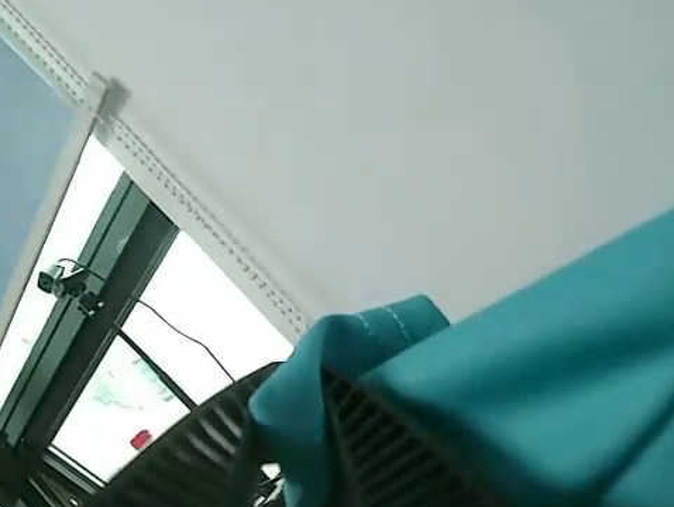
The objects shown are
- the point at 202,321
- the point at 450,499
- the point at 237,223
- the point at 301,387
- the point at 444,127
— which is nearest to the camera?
the point at 450,499

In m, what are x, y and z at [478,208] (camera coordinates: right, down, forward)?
(0.124, -0.040, 0.561)

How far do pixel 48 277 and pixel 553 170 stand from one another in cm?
72.5

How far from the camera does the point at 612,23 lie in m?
0.49

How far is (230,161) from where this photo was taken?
2.150 ft

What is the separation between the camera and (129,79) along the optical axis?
683 millimetres

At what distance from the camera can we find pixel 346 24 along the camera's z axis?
572mm

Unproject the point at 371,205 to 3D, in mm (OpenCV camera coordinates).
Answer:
(33, -45, 601)

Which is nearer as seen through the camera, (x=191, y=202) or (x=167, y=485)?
(x=167, y=485)

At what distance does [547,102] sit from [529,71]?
1.14 inches

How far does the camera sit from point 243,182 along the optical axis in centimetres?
65.4

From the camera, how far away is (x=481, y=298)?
0.58 meters

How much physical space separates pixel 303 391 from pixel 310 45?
0.52m

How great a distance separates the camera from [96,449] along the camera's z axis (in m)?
1.10

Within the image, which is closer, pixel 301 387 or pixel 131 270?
pixel 301 387

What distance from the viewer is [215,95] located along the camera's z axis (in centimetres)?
64.6

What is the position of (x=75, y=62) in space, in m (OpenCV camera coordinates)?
(-0.286, -0.208, 0.702)

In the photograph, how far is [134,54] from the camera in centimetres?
67.3

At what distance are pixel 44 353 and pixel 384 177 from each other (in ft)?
2.39

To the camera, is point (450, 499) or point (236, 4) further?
point (236, 4)

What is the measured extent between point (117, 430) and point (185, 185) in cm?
56.7

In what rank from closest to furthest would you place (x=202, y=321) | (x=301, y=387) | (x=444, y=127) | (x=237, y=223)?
(x=301, y=387)
(x=444, y=127)
(x=237, y=223)
(x=202, y=321)

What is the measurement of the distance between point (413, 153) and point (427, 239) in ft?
0.26
